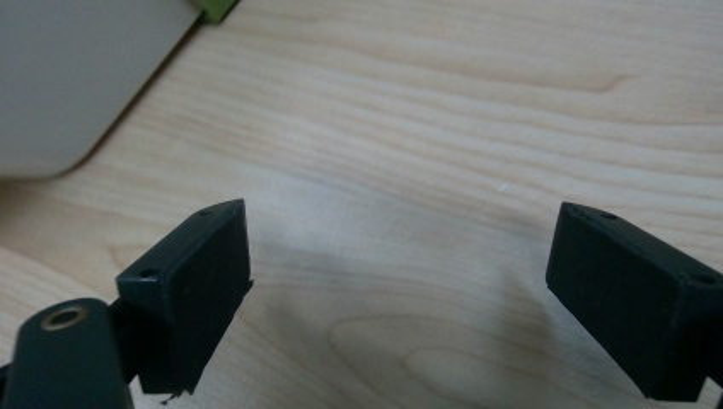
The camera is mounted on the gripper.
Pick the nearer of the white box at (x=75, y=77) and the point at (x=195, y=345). The point at (x=195, y=345)
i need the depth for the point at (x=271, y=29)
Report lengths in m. ~0.171 m
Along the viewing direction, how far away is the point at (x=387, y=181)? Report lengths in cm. ~12.7 cm
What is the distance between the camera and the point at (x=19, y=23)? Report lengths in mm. ~105 mm
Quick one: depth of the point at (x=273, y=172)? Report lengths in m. ~0.131 m
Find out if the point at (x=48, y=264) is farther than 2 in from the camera Yes
